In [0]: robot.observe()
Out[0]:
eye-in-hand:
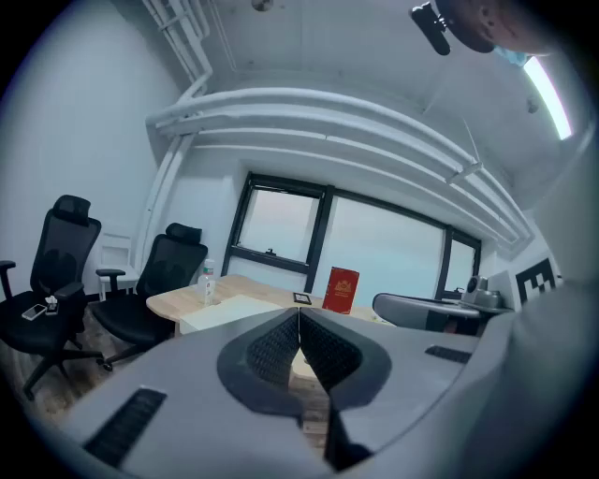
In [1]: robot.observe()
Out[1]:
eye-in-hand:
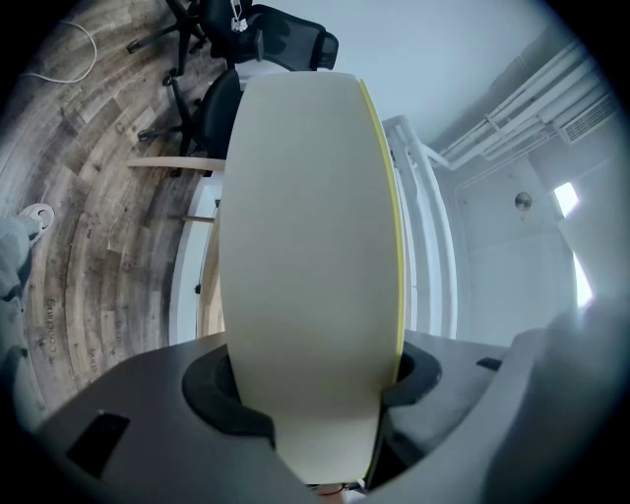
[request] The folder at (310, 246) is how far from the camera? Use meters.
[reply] That's 0.07m.
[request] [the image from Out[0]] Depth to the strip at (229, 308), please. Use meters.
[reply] That's 0.46m.
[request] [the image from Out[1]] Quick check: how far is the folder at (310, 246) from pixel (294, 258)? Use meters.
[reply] Best guess: 0.01m.
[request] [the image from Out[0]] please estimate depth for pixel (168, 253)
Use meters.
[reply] About 0.94m.
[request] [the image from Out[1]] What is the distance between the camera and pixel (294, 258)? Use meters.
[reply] Approximately 0.07m.
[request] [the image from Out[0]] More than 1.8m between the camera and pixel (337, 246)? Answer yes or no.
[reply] no
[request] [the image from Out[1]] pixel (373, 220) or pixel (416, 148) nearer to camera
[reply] Pixel (373, 220), by the look of it.
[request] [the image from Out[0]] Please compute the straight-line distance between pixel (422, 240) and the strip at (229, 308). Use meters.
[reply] It comes to 1.94m.
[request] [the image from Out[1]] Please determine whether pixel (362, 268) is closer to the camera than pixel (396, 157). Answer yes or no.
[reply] yes
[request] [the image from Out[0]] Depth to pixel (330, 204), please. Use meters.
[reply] Depth: 1.39m.
